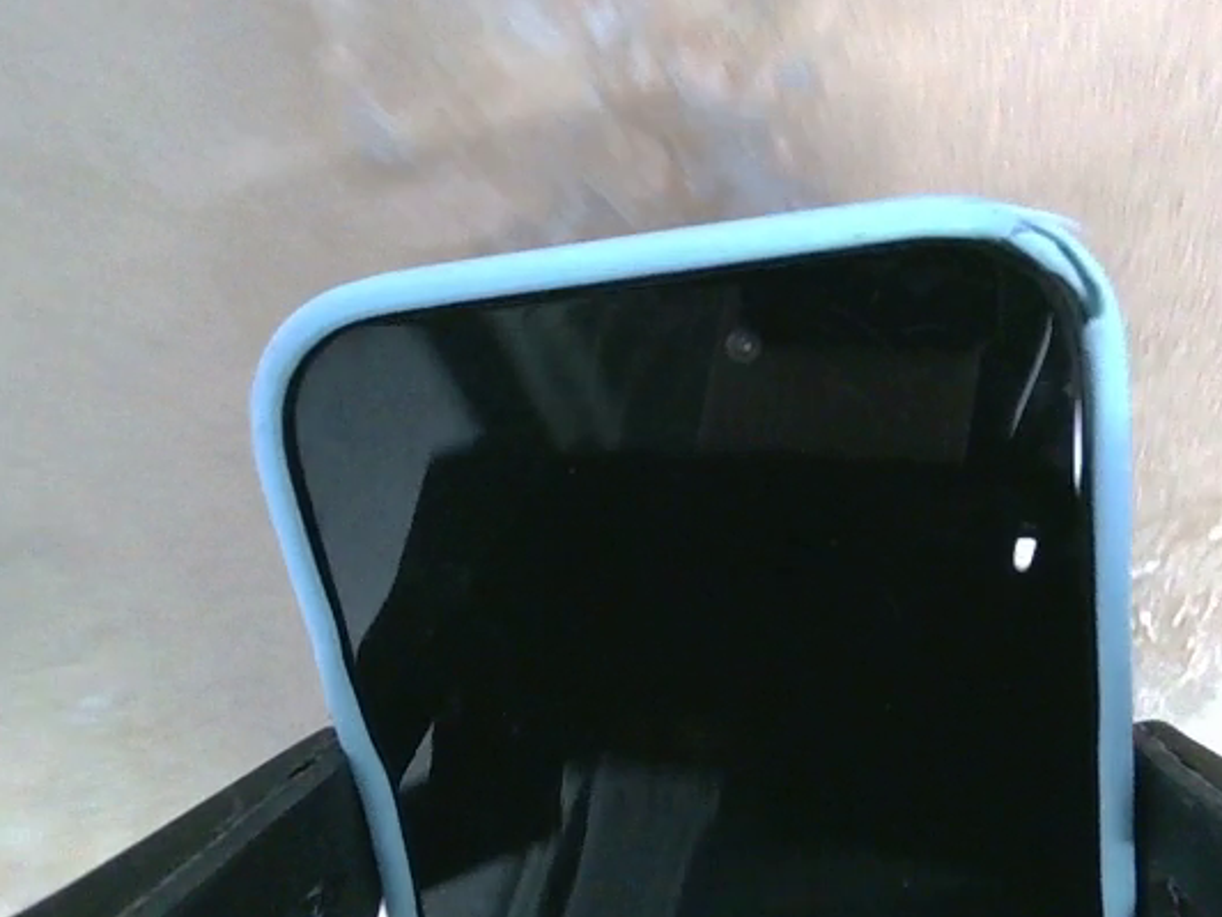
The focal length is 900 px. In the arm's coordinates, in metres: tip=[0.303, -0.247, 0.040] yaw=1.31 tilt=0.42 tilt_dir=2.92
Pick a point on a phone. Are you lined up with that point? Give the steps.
Phone: at (706, 545)
Spot straight below the gripper: (743, 775)
Offset right in the picture ≈ -0.002 m
Offset up in the picture ≈ 0.026 m
Picture right, in the arm's axes = (cos(yaw), sin(yaw)) = (cos(1.31), sin(1.31)) = (0.258, 0.966)
Picture up, in the arm's axes = (-sin(yaw), cos(yaw)) = (-0.966, 0.258)
Move = offset right · picture right + offset up · picture up = -0.002 · (0.258, 0.966) + 0.026 · (-0.966, 0.258) = (-0.026, 0.005) m
Target = tip + move = (0.303, -0.247) + (-0.026, 0.005) = (0.277, -0.242) m
Length of the move = √((-0.026)² + 0.005²) = 0.026 m
Lined up (within 0.02 m)? 0.026 ≥ 0.02, so no
